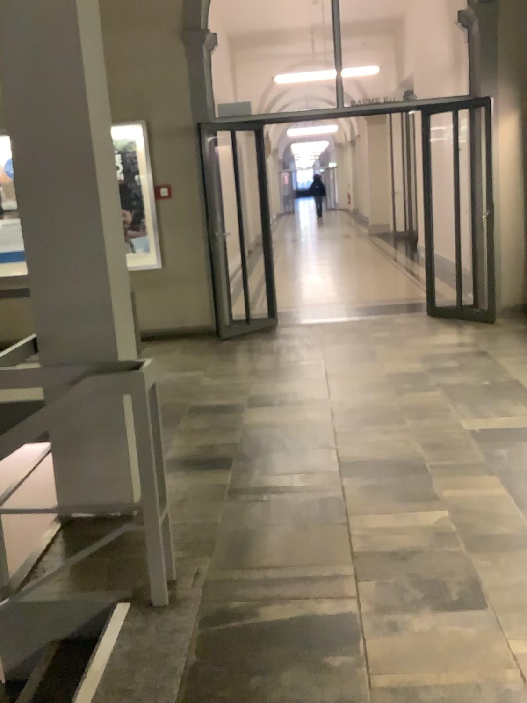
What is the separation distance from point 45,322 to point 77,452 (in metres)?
0.62

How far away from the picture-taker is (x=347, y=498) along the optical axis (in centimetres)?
361

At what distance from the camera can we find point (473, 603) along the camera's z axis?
105 inches

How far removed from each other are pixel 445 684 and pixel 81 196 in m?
2.42

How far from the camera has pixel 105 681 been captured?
243 cm

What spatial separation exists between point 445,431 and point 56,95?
279 cm

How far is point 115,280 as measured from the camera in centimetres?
350

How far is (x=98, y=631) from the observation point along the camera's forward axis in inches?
116

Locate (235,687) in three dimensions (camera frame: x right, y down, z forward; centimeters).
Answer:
(-9, 103, 235)

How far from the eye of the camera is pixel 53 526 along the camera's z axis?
3436 mm

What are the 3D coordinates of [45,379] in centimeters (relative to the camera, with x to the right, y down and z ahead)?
(-83, 11, 286)

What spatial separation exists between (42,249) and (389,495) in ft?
6.52

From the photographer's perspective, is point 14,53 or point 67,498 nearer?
point 14,53

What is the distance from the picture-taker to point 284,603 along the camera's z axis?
9.11 feet

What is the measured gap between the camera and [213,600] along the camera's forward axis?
2836 mm

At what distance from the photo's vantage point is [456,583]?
281 cm

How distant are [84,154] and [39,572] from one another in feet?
5.96

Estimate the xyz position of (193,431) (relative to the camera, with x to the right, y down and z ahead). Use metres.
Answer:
(-0.44, 0.50, 4.67)

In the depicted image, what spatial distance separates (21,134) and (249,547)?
2056mm
